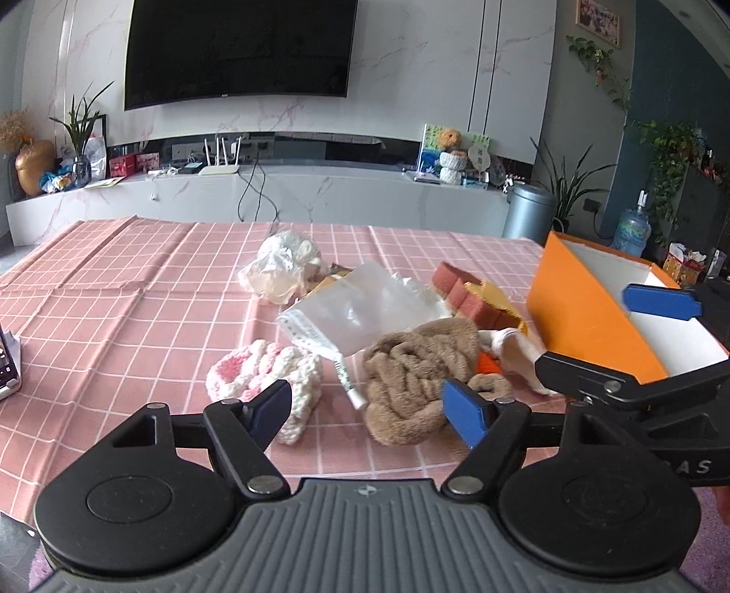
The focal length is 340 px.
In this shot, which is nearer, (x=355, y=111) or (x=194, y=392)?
(x=194, y=392)

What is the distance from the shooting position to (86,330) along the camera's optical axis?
334 mm

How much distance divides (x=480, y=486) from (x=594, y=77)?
8.360 ft

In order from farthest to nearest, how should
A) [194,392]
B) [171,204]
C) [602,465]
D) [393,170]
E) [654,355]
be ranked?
[393,170] > [171,204] > [194,392] > [654,355] > [602,465]

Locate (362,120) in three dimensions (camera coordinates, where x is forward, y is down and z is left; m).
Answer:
(1.627, -0.960, 0.030)

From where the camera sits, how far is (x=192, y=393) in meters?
0.295

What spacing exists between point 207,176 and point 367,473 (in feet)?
5.261

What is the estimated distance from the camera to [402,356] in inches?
10.59

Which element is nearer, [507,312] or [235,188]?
[507,312]

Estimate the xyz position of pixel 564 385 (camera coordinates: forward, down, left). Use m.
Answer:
(0.127, 0.036, -0.085)

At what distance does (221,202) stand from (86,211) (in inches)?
35.07

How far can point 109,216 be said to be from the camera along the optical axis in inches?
56.75

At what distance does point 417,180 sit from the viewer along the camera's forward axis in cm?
163.5

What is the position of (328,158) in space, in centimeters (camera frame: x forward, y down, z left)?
(173.1, -77.9, 21.2)

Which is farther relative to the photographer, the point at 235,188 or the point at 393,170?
the point at 393,170

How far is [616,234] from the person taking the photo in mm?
2043

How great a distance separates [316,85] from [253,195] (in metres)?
0.632

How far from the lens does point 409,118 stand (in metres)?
1.643

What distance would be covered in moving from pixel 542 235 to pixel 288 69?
1518 millimetres

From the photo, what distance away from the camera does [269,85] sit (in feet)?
4.566

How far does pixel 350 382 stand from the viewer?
26.6 centimetres

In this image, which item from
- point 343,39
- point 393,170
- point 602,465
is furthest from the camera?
point 393,170

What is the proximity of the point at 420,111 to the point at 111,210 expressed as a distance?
1776 millimetres
